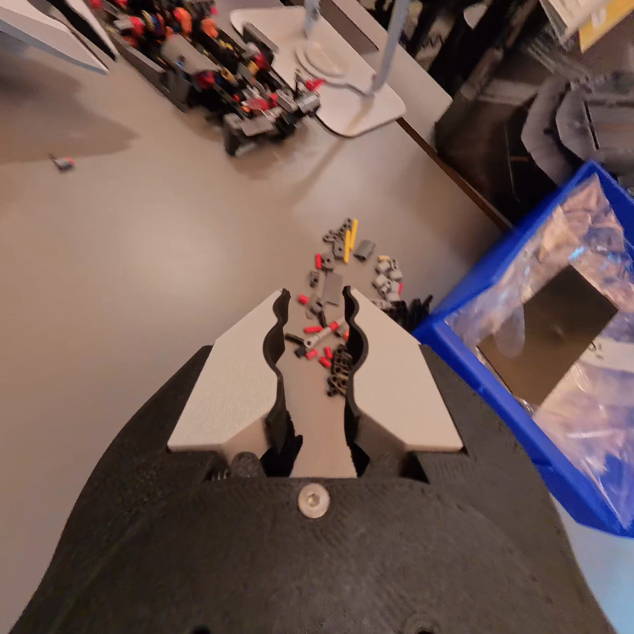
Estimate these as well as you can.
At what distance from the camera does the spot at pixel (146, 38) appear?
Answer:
266 mm.
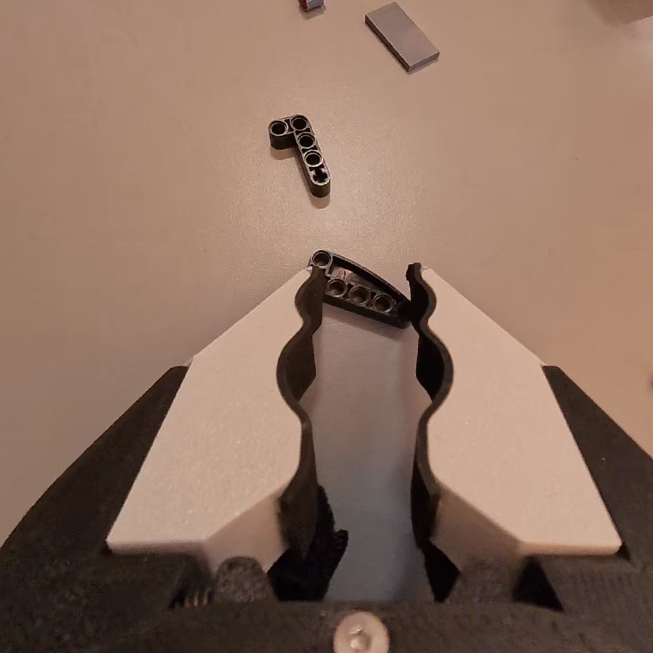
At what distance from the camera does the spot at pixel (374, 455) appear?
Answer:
148 mm.
